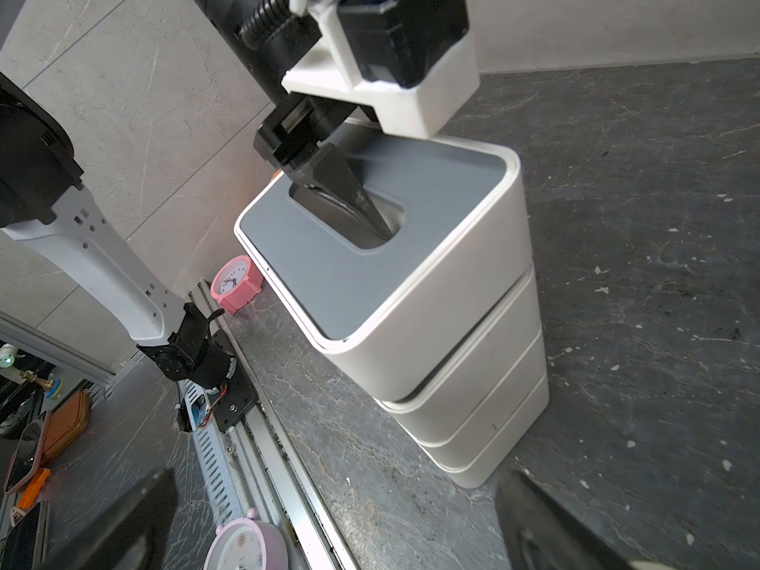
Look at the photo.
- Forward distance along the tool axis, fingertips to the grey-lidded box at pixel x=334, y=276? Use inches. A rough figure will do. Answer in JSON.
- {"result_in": 4}
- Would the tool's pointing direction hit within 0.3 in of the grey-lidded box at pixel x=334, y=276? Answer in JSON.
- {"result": false}
